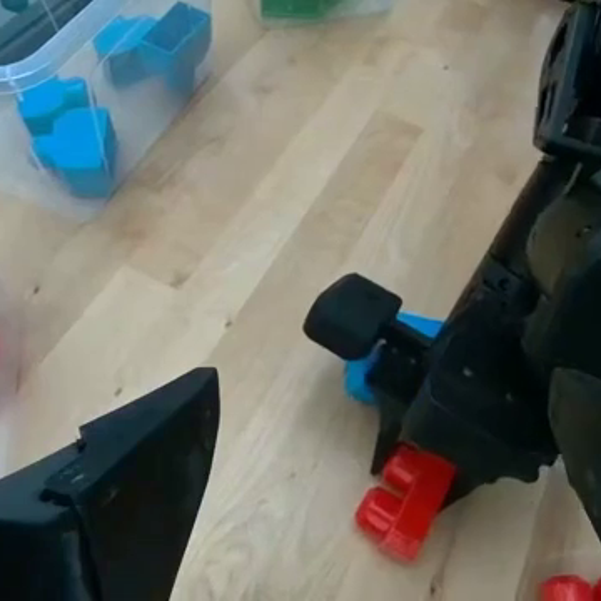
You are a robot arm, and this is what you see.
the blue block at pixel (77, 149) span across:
5.6 centimetres
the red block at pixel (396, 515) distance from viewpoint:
30.5 centimetres
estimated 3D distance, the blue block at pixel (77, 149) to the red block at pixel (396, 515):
32.2 centimetres
